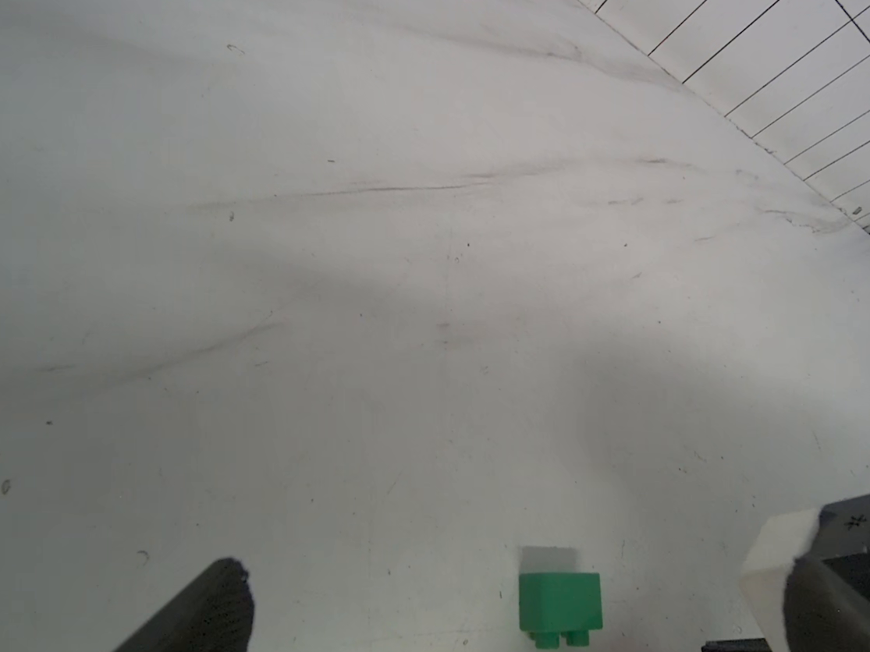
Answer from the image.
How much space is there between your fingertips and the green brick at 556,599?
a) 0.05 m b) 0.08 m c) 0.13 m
c
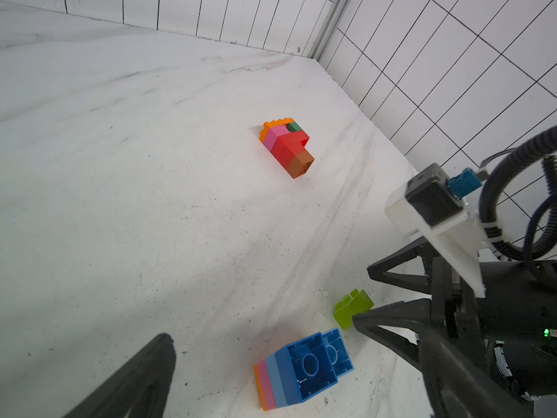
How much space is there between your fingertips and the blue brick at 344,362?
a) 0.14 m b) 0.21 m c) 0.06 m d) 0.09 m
a
